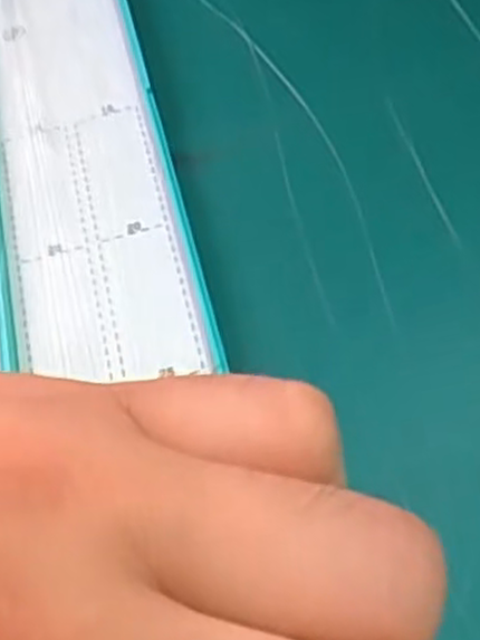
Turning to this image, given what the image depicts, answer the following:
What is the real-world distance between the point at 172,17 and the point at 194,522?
24.7cm

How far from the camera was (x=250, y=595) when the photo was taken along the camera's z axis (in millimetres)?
92

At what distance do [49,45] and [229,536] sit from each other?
0.804 ft

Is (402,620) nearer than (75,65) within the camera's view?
Yes

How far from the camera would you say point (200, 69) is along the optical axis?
0.29 metres

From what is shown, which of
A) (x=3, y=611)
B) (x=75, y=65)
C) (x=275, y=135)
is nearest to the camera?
(x=3, y=611)

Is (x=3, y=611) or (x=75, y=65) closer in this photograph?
(x=3, y=611)

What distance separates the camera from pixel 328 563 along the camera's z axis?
0.09 m

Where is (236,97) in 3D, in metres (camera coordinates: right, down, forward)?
(-0.001, -0.070, 0.271)

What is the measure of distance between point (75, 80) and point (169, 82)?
3.1cm

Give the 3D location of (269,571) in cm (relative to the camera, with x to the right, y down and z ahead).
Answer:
(0.3, 2.8, 9.3)

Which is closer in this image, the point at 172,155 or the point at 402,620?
the point at 402,620

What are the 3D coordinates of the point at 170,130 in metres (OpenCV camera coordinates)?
(-0.022, -0.060, 0.273)

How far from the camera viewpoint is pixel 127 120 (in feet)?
0.89

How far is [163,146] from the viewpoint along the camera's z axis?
269mm

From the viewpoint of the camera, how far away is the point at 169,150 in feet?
0.88

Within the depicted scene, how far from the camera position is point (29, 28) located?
0.998 feet

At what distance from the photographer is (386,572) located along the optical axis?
95mm

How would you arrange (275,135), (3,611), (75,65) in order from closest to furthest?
1. (3,611)
2. (275,135)
3. (75,65)

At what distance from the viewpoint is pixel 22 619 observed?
8.2 cm

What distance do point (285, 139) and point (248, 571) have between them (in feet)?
0.62

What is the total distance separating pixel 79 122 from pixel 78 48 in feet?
0.12
